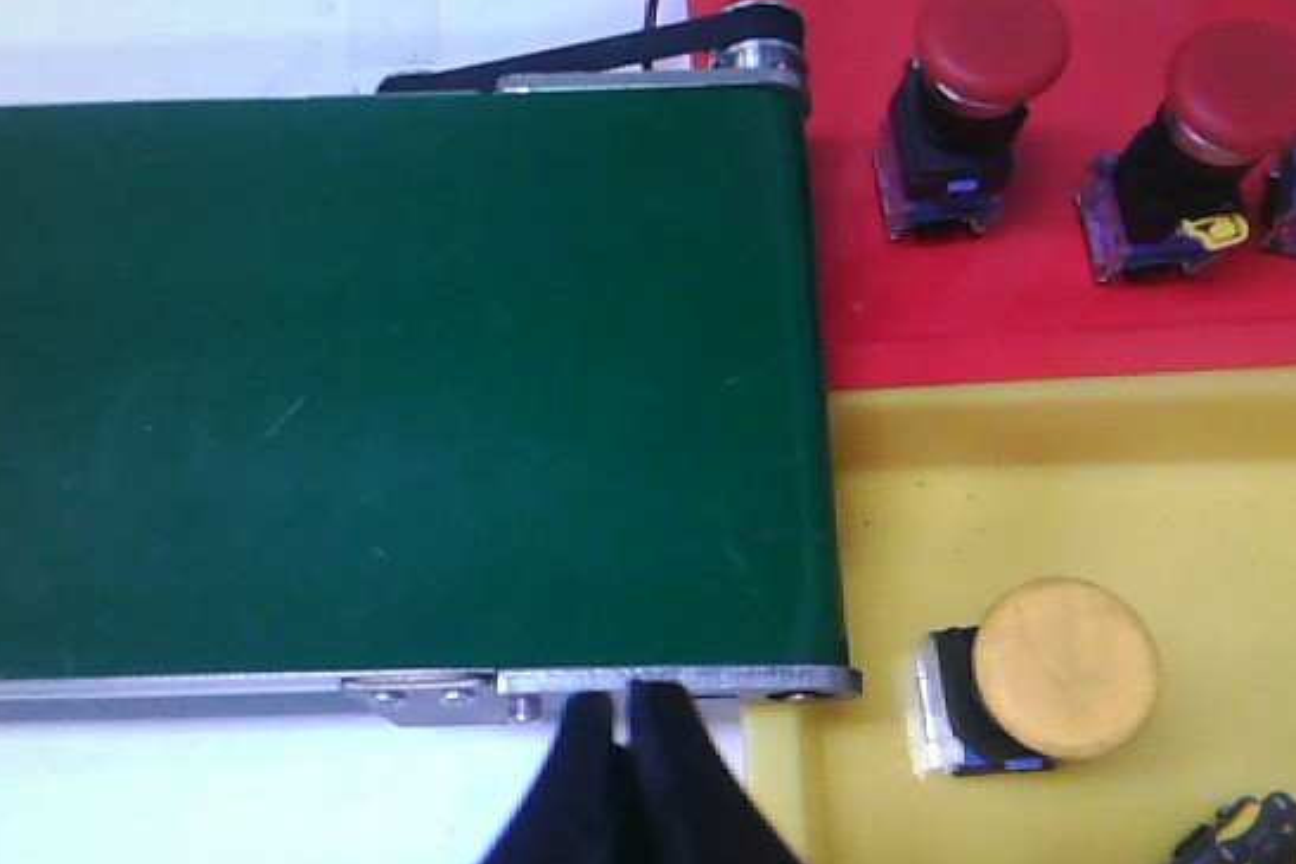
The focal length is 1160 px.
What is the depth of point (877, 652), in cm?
32.2
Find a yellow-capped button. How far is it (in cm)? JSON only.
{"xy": [1064, 654], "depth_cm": 24.5}
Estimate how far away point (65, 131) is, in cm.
29.5
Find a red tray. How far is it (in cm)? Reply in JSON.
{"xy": [1001, 306], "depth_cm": 35.3}
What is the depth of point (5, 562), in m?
0.26
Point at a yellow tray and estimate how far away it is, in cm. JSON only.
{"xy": [1218, 495], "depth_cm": 33.5}
